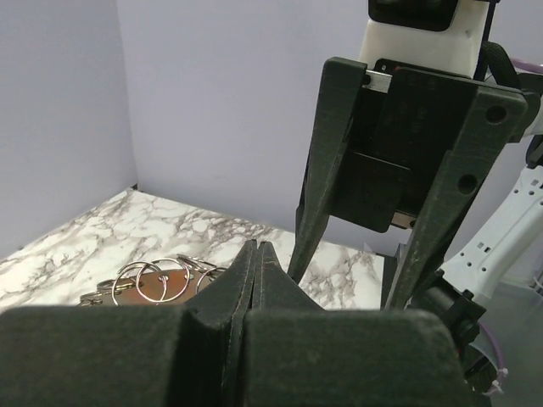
In this picture, how far from the camera is the surface at (0, 129)?
A. 23 inches
B. 12 inches
=> A. 23 inches
How far is the surface at (53, 160) from me, looking through this camera?
A. 46 inches
B. 27 inches
=> B. 27 inches
If I'm looking through this camera, how far away is the surface at (377, 266)?
A. 29 inches
B. 19 inches
=> A. 29 inches
What's the range from the camera to the surface at (103, 248)?
A. 155 inches
B. 27 inches
C. 87 inches
D. 49 inches
=> B. 27 inches
Determine whether the surface at (477, 25) or the surface at (240, 190) is closer to the camera.
A. the surface at (240, 190)
B. the surface at (477, 25)
=> B. the surface at (477, 25)
distance from the surface at (103, 248) to the surface at (53, 160)?
A. 8 inches
B. 6 inches
=> A. 8 inches
Guess how far the surface at (469, 129) is from the lens.
A. 6 inches
B. 3 inches
C. 4 inches
D. 2 inches
=> A. 6 inches
Next, the distance between the surface at (469, 129) and the surface at (477, 25).
A. 2 inches
B. 1 inch
=> A. 2 inches
